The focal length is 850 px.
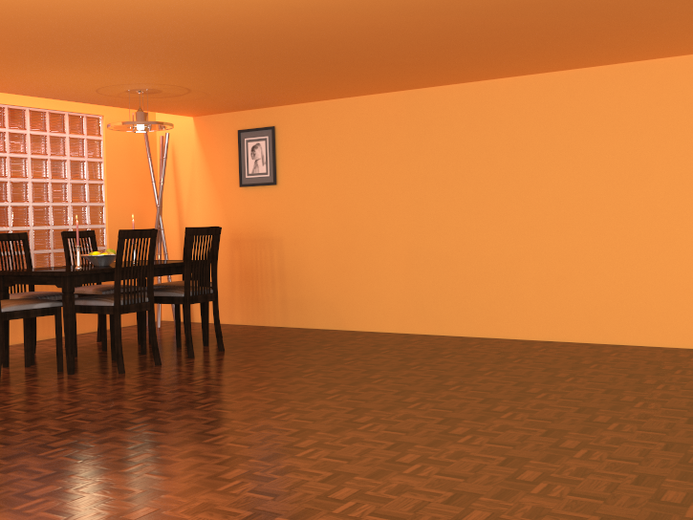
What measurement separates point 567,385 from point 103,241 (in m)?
4.06

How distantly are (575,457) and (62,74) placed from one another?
355 cm

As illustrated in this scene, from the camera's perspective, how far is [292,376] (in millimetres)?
4493

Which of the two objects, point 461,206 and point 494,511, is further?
point 461,206

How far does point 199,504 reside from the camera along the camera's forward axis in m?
2.48

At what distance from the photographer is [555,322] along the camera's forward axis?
548 centimetres

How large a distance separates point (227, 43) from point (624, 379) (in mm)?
2548

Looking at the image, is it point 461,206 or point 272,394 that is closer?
point 272,394

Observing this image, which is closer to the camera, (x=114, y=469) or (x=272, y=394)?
(x=114, y=469)

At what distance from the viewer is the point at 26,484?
2.70m

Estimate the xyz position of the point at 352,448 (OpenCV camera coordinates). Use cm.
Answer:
(2, 67, 304)

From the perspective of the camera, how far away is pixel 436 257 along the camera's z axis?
5.89 metres

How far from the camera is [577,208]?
5365 millimetres

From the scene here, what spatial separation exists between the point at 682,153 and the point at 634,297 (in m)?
0.90

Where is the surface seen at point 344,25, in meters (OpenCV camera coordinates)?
(-0.01, -1.08, 3.88)

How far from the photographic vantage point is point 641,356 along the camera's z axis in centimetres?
486

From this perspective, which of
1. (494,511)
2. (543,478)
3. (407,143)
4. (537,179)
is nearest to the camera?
(494,511)

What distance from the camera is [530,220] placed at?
5533mm

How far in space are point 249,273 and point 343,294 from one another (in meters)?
0.89

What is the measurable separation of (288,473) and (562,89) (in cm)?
351

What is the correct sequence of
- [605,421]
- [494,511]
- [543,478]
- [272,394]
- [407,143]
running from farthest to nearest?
[407,143]
[272,394]
[605,421]
[543,478]
[494,511]

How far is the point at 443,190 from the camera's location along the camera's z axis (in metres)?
5.84

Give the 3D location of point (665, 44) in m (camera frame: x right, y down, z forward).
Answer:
(1.73, -1.17, 4.64)
